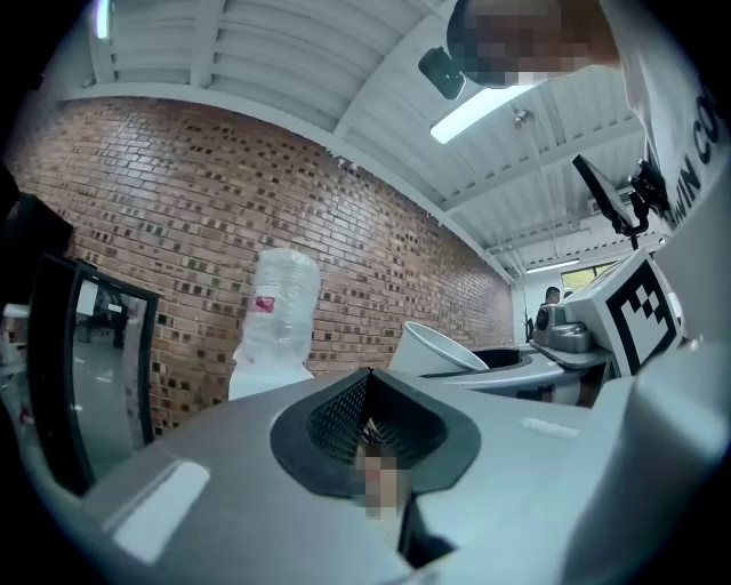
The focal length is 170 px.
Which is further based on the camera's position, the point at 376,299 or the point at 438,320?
the point at 438,320

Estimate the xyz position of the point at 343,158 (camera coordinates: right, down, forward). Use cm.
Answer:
(-20.3, -112.0, 125.4)

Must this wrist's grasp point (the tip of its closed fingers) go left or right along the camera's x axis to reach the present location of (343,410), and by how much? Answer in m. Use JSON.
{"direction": "left", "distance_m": 0.020}

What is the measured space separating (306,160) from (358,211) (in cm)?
55.3

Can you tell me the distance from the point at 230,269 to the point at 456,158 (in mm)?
2249

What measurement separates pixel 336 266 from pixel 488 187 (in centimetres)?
198.7

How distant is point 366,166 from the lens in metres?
1.384

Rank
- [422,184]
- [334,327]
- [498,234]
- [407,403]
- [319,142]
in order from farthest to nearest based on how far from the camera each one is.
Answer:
1. [498,234]
2. [422,184]
3. [319,142]
4. [334,327]
5. [407,403]

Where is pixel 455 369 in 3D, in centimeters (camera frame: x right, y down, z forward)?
(5.3, 4.8, 9.1)

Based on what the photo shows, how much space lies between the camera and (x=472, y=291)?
2.173 meters

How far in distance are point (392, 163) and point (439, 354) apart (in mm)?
2136

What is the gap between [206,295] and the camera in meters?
0.652

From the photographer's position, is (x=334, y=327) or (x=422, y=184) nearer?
(x=334, y=327)

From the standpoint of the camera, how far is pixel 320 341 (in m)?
0.950

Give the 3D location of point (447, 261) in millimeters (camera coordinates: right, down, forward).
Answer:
(930, -332, 1884)

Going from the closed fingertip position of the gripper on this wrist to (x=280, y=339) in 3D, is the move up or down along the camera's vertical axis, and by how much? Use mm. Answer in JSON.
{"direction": "down", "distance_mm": 110}

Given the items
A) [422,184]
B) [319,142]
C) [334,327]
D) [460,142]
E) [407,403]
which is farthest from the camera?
[422,184]

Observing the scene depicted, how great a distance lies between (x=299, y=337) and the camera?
0.562 m

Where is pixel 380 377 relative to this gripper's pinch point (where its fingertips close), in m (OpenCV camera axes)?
(0.000, -0.002, -0.016)

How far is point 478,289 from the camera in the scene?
7.566ft

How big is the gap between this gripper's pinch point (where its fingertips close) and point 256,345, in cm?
53.1

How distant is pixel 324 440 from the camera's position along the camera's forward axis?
64 millimetres

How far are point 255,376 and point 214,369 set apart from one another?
423 millimetres

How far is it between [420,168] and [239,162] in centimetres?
180.0

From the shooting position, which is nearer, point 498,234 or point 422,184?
point 422,184

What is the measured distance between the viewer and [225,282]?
0.714 meters

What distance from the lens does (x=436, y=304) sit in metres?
1.631
